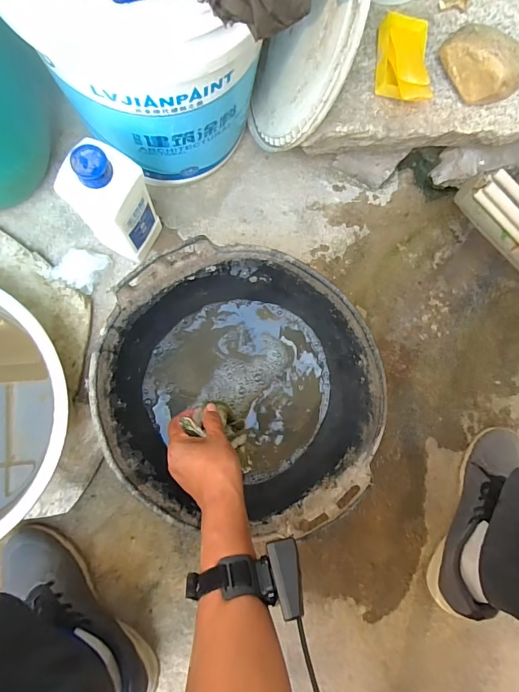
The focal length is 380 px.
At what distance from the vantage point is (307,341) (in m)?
0.62

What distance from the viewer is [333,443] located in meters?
0.59

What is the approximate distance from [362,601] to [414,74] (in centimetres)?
80.5

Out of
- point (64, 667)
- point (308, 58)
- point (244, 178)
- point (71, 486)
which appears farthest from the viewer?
point (244, 178)

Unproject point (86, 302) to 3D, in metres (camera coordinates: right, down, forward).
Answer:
(-0.281, -0.071, 0.623)

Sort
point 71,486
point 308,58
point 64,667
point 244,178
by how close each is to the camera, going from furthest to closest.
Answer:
point 244,178
point 71,486
point 308,58
point 64,667

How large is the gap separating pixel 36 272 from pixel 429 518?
778mm

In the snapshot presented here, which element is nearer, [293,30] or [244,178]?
[293,30]

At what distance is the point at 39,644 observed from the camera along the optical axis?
40.6cm

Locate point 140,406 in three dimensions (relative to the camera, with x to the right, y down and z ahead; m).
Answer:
(-0.182, 0.093, 0.585)

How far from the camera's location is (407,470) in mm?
678

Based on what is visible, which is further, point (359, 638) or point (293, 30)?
point (359, 638)

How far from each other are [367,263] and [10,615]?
0.71m

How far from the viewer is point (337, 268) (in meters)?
0.69

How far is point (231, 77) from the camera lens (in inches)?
16.67

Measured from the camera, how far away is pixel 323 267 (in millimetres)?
687

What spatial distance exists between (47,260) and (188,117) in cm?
33.1

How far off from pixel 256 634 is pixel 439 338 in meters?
0.58

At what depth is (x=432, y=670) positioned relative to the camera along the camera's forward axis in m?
0.63

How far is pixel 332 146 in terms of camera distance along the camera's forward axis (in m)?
0.59

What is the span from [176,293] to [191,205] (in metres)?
0.18

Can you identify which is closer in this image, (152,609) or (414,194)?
(152,609)

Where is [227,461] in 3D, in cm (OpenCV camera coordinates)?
(-3.7, 13.5, 44.6)
